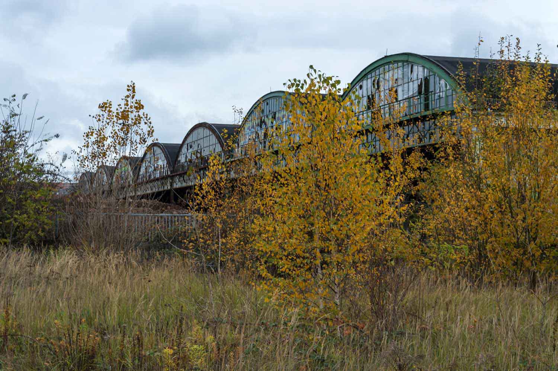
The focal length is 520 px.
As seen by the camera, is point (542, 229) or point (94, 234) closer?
point (542, 229)

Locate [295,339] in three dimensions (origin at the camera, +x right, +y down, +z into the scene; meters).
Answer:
(0.16, 1.51, 5.13)

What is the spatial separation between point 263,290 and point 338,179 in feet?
7.59

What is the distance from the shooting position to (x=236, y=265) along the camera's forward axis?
427 inches

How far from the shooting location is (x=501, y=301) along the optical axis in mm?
7168

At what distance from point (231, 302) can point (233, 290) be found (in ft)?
1.98

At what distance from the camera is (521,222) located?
860 centimetres

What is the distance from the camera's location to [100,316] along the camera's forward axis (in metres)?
6.17

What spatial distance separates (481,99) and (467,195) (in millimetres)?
2731

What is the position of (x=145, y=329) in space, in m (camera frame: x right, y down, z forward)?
(-1.34, 1.44, 5.22)

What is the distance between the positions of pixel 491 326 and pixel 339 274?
179 centimetres

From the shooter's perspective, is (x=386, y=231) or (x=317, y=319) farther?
(x=386, y=231)

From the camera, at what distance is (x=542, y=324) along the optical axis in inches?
212

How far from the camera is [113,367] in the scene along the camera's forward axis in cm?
462

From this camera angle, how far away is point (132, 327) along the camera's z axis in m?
5.72

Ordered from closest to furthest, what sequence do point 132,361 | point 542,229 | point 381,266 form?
point 132,361, point 381,266, point 542,229

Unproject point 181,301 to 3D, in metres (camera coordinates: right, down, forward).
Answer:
(-1.29, 1.53, 6.91)

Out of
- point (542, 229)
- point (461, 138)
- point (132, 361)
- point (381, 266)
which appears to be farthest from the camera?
point (461, 138)

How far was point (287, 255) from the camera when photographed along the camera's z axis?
24.5 ft

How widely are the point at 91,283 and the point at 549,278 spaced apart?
734 cm

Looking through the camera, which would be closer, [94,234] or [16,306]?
[16,306]

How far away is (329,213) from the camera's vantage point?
20.4 feet

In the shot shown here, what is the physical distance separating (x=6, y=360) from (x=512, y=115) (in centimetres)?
841
